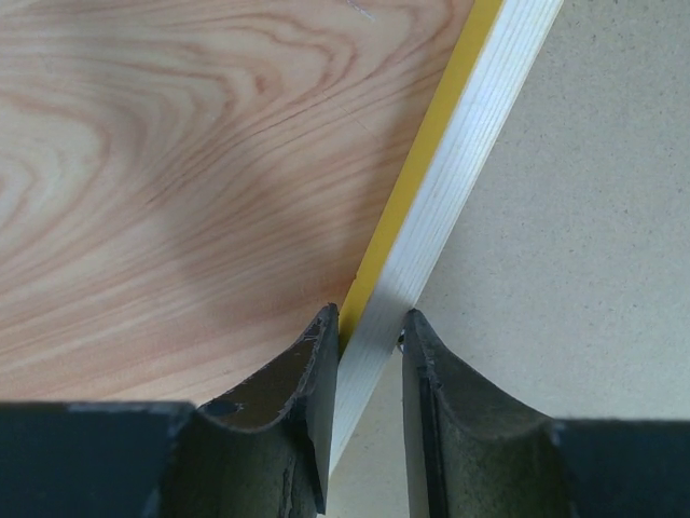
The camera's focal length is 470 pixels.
> Does pixel (391, 198) sit beyond the 30cm mark from the camera? Write 1 for yes and 0 for no.
0
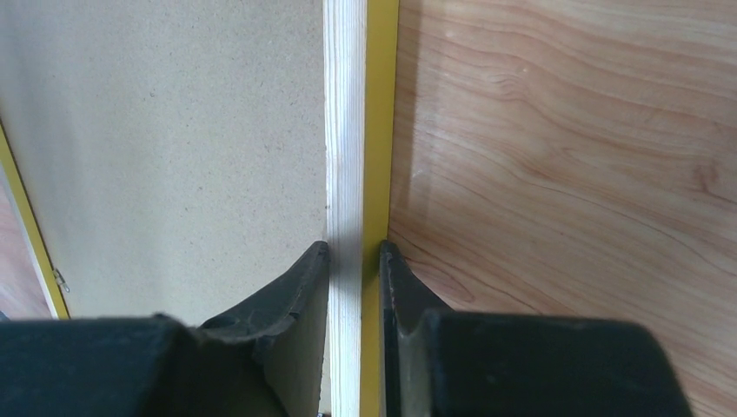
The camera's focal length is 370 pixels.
> Does pixel (144, 46) sit beyond the 10cm mark from the camera? Write 1 for yes and 0 for no.
1
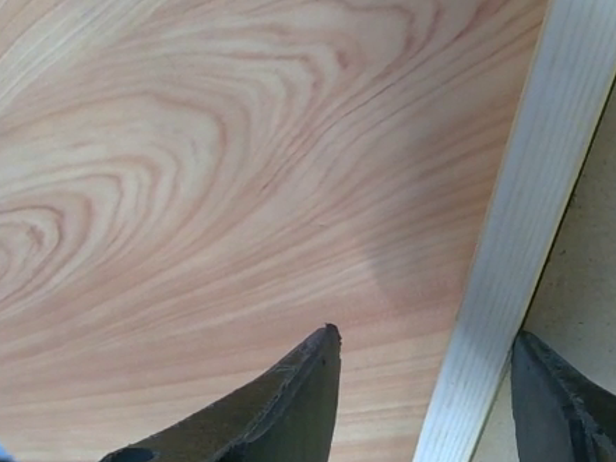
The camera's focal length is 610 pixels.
> Does pixel (566, 224) sit beyond the 5cm mark from the camera? Write 1 for yes and 0 for no.
1
